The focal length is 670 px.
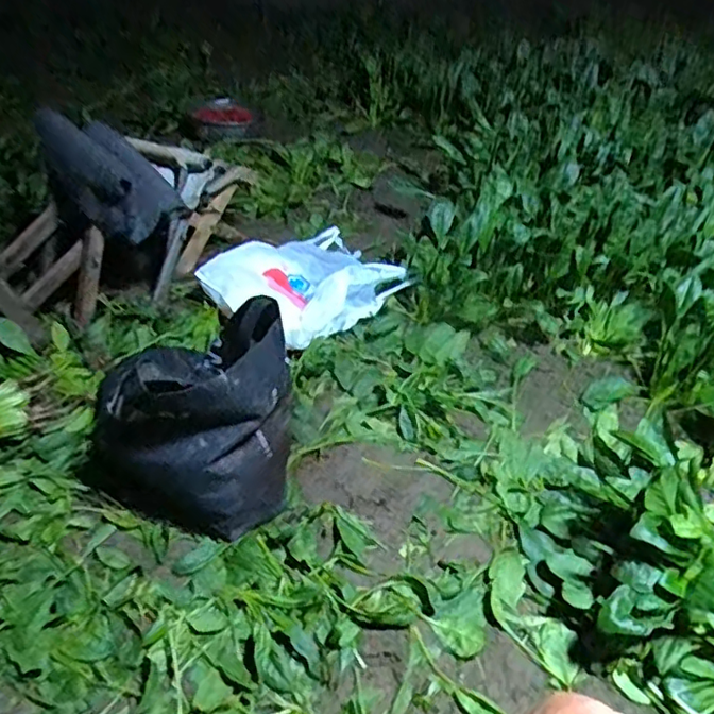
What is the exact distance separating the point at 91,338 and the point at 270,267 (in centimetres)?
34.6

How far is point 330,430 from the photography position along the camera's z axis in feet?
3.41

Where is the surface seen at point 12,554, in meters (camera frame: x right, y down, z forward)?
(-0.439, 0.251, 0.857)

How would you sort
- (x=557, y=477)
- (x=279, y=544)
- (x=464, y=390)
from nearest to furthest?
(x=279, y=544), (x=557, y=477), (x=464, y=390)

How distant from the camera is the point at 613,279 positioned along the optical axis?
4.048 feet

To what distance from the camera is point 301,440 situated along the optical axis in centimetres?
101.2

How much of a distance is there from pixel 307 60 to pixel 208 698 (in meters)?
2.18

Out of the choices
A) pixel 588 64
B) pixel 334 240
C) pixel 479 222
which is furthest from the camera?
pixel 588 64

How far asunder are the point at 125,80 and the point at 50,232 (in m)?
1.12

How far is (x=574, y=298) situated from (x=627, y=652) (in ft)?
2.12

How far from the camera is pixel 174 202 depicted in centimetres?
118.7

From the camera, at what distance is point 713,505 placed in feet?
3.09

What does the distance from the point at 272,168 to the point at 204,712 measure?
129.9cm

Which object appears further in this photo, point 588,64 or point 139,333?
point 588,64

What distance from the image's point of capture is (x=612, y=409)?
3.588ft

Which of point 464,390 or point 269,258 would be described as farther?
point 269,258

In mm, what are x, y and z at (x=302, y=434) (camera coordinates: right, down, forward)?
(-83, 117, 1020)

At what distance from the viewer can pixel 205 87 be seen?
2.18 m

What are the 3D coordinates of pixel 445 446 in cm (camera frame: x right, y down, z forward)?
(13.5, 13.6, 102.1)

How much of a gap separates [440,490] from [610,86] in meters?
1.30

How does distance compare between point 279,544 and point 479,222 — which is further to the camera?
point 479,222

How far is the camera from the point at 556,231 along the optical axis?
120.5 cm

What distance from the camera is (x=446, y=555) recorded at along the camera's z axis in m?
0.90
